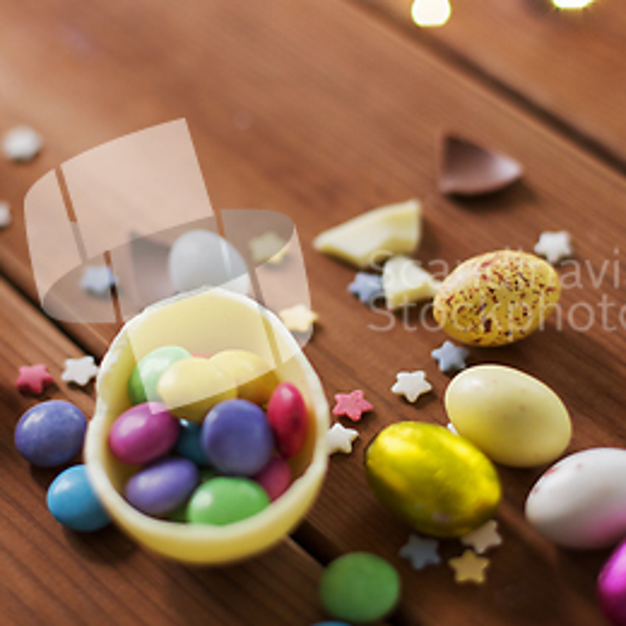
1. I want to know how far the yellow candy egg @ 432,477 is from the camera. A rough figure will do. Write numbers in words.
twenty-seven centimetres
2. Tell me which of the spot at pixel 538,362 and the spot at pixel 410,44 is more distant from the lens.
the spot at pixel 410,44
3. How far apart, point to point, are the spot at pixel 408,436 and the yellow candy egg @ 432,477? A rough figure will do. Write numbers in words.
one centimetre
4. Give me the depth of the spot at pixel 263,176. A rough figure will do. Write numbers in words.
thirty-five centimetres
